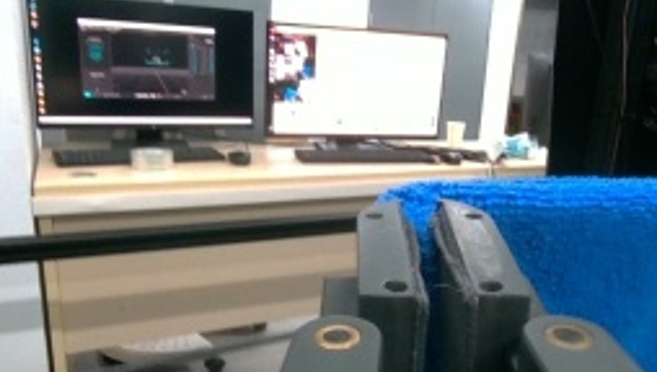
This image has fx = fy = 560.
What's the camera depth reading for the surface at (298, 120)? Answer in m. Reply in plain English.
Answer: Estimated at 1.82 m.
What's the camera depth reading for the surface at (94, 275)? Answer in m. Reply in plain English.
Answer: Estimated at 1.34 m.
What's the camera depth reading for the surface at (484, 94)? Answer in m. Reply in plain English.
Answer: Estimated at 5.40 m.
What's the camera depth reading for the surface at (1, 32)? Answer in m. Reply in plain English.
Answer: Estimated at 1.15 m.
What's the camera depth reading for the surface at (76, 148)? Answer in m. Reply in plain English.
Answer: Estimated at 1.53 m.
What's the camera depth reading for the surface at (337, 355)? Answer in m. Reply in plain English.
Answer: Estimated at 0.07 m.
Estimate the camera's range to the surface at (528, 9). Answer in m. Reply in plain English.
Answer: Roughly 5.41 m from the viewpoint.
